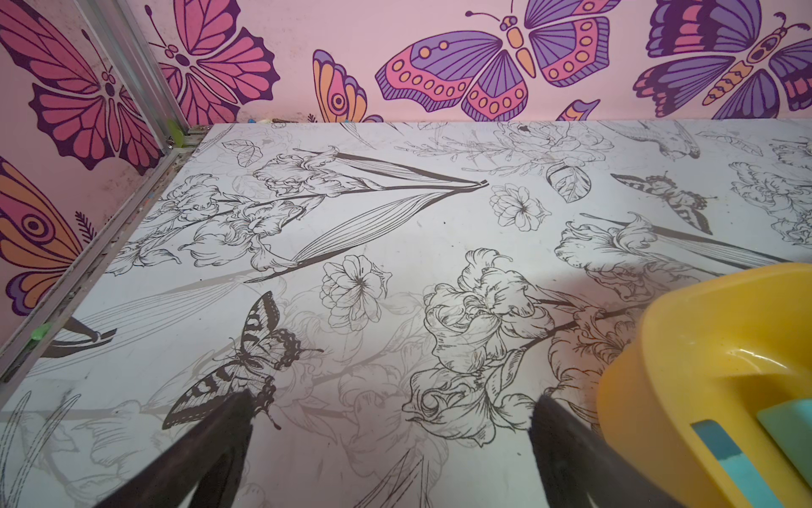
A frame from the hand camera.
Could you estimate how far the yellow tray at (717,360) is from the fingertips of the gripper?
22.2 cm
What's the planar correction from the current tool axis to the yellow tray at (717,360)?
right 20.4 cm, down 5.3 cm
